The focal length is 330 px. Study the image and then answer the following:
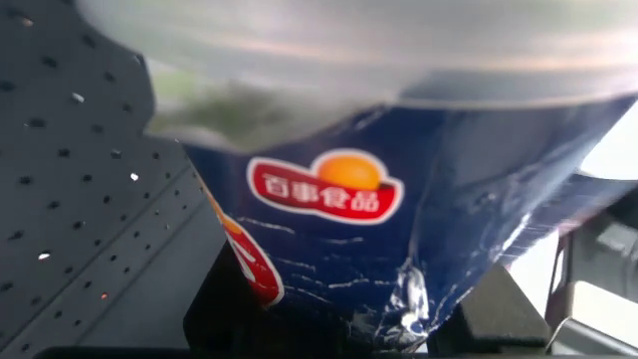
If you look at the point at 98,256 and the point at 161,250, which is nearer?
the point at 98,256

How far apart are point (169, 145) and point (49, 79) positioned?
0.098 meters

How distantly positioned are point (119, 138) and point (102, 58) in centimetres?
5.3

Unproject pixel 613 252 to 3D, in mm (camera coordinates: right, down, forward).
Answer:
(403, 100, 444)

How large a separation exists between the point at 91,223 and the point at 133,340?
3.97 inches

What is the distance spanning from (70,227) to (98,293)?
0.225 feet

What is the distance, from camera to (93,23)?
7.51 inches

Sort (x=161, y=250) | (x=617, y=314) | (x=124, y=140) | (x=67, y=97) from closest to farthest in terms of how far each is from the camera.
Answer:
(x=67, y=97) < (x=124, y=140) < (x=161, y=250) < (x=617, y=314)

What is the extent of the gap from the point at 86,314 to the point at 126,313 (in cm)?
2.8

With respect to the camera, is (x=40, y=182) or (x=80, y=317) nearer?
(x=40, y=182)

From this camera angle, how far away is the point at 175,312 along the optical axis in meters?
0.274

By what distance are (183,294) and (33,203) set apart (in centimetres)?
13.4

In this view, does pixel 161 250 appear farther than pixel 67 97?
Yes

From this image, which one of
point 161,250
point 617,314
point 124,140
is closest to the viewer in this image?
point 124,140

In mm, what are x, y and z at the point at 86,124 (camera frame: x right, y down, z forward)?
(-146, -35, 207)

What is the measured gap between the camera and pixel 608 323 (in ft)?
1.246

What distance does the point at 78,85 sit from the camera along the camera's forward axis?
196 millimetres

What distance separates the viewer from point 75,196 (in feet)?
0.707

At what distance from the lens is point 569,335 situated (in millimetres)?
379

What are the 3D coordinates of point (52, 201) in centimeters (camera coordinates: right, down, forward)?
(-16.8, 1.4, 20.7)

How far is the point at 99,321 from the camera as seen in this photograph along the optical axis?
0.267m

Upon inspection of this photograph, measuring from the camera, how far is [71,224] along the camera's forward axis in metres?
0.220

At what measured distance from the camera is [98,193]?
0.755ft
